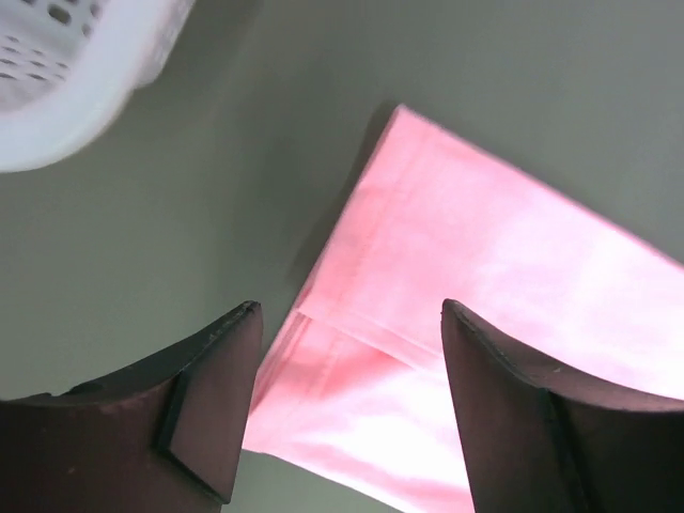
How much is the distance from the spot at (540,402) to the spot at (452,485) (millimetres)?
about 208 millimetres
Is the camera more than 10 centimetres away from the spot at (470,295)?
yes
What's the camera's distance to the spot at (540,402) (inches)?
about 2.8 inches
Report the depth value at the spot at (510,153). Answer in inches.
about 8.5 inches
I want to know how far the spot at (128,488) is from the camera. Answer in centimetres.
about 6.7 centimetres
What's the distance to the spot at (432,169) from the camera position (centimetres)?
about 21.2 centimetres
